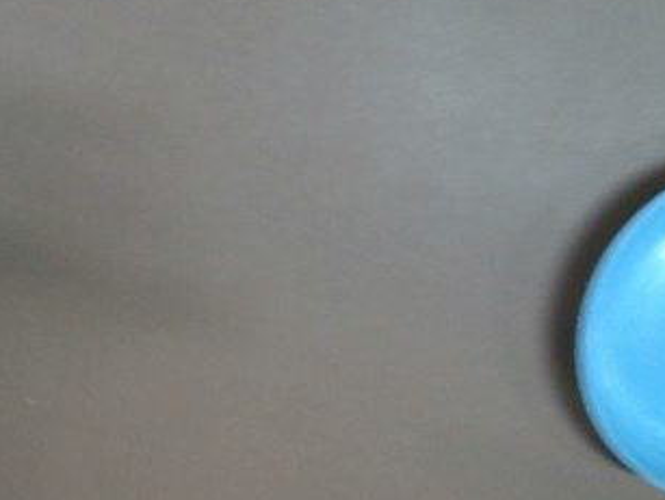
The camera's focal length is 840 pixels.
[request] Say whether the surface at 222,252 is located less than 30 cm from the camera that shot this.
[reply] no
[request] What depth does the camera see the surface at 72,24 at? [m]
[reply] approximately 0.418 m
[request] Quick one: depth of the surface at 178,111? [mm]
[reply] approximately 433 mm
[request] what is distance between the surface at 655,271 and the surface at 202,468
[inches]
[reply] approximately 10.8 in
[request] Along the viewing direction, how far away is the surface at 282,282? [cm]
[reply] approximately 45.8 cm
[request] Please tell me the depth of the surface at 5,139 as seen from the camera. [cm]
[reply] approximately 42.2 cm
